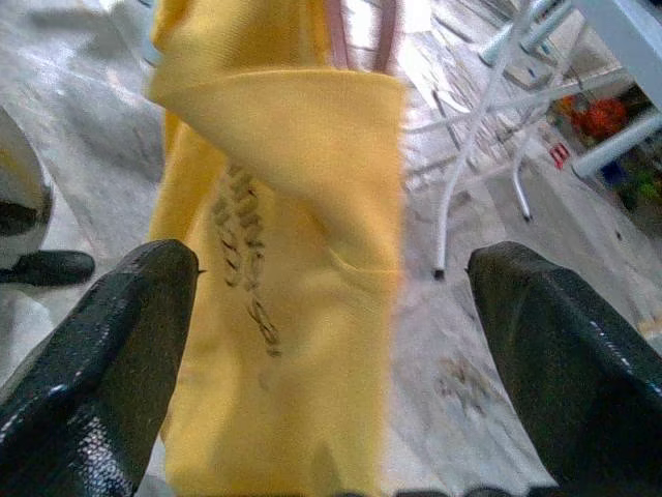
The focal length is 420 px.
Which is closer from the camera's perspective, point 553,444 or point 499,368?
point 553,444

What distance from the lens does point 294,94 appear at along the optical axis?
0.114 metres

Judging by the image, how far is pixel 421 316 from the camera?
109.6 cm

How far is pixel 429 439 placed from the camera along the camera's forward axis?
3.143ft

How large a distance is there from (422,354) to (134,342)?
104.8 centimetres

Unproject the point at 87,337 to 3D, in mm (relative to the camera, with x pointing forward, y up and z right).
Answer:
(62, -14, -36)

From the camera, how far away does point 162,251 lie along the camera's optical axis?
0.290 feet

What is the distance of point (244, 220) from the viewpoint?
0.207 m

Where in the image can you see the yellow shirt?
(289, 270)

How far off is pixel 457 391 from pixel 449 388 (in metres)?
0.026

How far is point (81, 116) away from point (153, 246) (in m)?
1.035

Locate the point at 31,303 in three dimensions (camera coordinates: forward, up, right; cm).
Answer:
(75.2, -11.1, -53.0)

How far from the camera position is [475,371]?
1097 millimetres

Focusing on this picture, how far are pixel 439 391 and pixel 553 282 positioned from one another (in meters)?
1.037

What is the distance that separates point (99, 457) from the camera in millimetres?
62

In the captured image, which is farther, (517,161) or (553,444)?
(517,161)

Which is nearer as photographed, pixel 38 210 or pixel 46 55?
pixel 38 210

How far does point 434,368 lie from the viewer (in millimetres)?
1048
